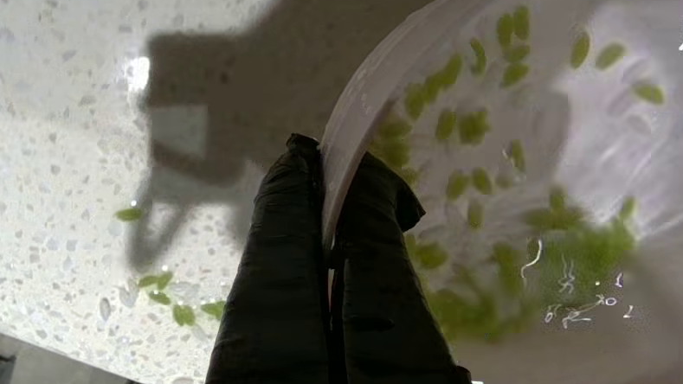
(1) Guess how far the spot at pixel (656,330) is from the lens. Answer in centimetres.
Solution: 16.1 centimeters
(2) Work out how far the spot at pixel (9,217) is from the spot at pixel (445,185). Answer in centimetres.
Solution: 14.1 centimeters
(3) checking depth order, the spot at pixel (30,366) or the spot at pixel (9,217) nearer the camera?
Solution: the spot at pixel (9,217)
(4) need distance the spot at pixel (313,128) to the spot at pixel (129,48)
Answer in centimetres.
Solution: 6.5 centimeters
(5) So how far is the spot at pixel (30,366) from the spot at pixel (656,330)? Answer in centimetres.
Solution: 122.5 centimeters
(6) Depth of the spot at pixel (445,185) from the viewer? Answer in centimetres.
Solution: 16.0 centimeters
